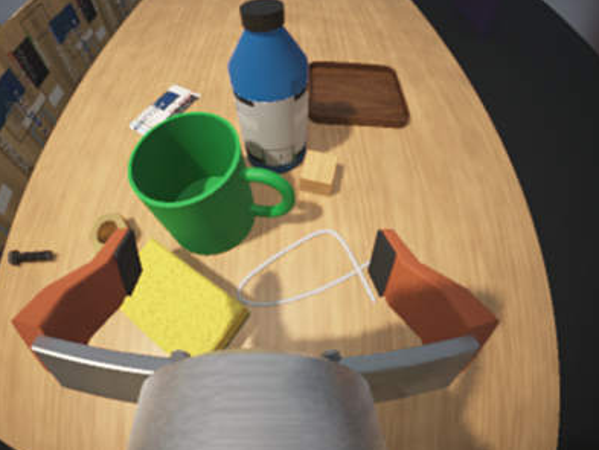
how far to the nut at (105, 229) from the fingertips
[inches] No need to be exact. roughly 8 inches
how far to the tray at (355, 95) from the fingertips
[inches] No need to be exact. roughly 11 inches
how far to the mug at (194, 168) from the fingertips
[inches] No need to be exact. roughly 6 inches
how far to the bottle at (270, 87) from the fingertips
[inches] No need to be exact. roughly 5 inches
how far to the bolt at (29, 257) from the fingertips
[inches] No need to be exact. roughly 11 inches
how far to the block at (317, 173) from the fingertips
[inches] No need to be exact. roughly 6 inches
